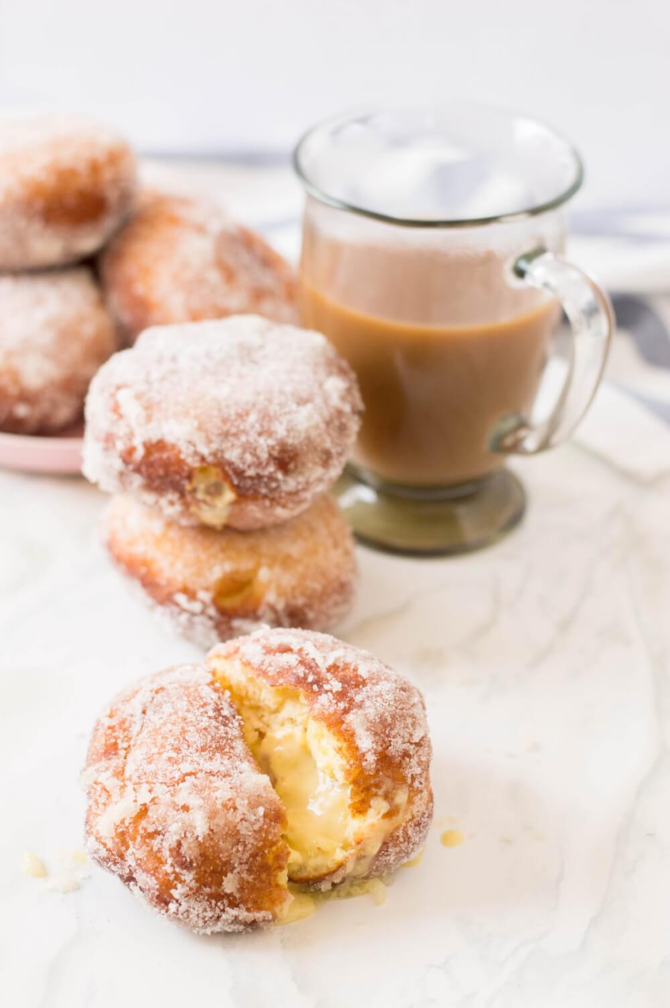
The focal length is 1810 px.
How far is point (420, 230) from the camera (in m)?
0.536
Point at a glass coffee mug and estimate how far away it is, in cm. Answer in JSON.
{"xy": [445, 309], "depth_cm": 54.6}
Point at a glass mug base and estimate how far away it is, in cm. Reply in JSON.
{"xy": [432, 513], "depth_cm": 59.2}
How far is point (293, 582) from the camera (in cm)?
51.5
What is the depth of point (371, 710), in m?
0.453
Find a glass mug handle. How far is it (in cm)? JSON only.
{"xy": [580, 360], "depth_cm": 55.7}
